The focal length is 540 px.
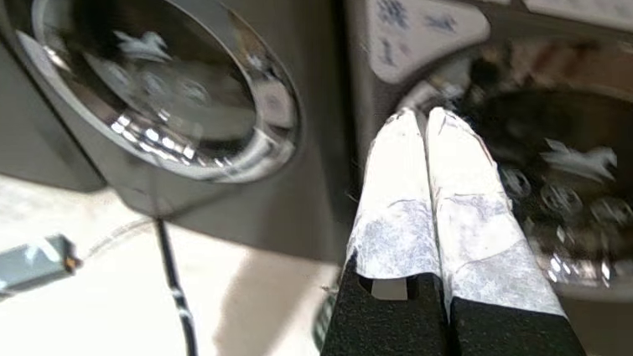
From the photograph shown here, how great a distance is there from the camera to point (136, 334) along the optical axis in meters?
1.317

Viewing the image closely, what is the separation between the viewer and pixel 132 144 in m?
1.152

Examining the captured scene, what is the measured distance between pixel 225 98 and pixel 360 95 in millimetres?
264

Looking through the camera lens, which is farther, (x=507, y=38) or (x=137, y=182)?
(x=137, y=182)

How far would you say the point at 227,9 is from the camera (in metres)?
0.775

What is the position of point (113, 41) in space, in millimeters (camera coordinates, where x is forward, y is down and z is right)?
(943, -230, -336)

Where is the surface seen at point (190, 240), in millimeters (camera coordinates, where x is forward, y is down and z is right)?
(1441, 157, -314)

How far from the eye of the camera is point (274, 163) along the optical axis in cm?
105.2

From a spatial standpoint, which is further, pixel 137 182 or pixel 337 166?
pixel 137 182

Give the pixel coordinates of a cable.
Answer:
(189,335)

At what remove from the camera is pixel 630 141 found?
637 millimetres

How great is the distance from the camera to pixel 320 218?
1.178 m

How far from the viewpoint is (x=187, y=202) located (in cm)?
133.5

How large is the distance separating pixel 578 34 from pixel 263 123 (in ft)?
1.830

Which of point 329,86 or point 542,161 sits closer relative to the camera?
point 542,161

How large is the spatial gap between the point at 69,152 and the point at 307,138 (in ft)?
2.451

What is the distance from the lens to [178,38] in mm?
872

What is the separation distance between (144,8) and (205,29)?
101 millimetres
